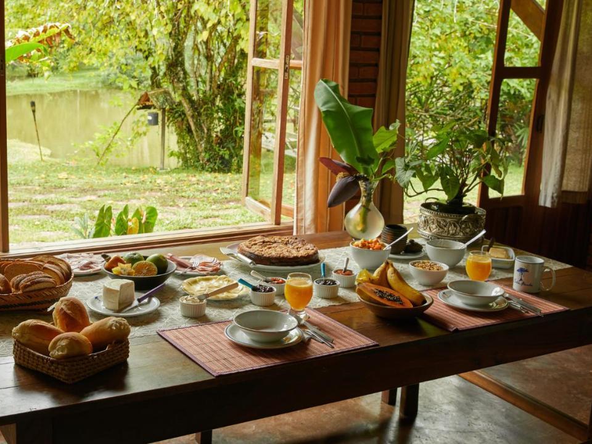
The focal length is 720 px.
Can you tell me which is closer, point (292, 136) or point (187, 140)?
point (292, 136)

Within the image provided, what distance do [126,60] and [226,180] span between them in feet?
5.37

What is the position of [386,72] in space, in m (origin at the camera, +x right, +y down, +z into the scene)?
(0.44, -0.72, 3.50)

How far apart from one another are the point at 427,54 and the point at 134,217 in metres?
3.72

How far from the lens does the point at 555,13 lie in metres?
4.17

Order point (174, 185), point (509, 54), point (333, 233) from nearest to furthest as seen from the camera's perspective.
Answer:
point (333, 233) → point (509, 54) → point (174, 185)

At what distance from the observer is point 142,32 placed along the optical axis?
23.2ft

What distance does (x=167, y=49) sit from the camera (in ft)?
23.8

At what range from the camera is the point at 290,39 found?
344 cm

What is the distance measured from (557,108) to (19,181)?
16.1ft

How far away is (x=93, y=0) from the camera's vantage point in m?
6.96

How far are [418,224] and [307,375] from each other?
133cm

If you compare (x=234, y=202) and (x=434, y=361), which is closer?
(x=434, y=361)

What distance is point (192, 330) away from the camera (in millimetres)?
1741

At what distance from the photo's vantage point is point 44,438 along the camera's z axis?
4.40 feet

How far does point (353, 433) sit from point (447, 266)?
0.87 meters

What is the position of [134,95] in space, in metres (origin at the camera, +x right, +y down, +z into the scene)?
(-1.71, -1.34, 7.50)

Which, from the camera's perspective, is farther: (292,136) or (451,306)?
(292,136)

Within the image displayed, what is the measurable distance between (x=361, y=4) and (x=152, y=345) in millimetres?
2304

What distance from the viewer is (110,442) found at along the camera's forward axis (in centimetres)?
144

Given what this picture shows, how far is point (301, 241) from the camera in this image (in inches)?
96.1

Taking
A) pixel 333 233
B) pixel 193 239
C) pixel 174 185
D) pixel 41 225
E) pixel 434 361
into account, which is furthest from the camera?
pixel 174 185

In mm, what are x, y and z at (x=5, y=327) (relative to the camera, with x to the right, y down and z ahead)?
(-694, 253, 1687)
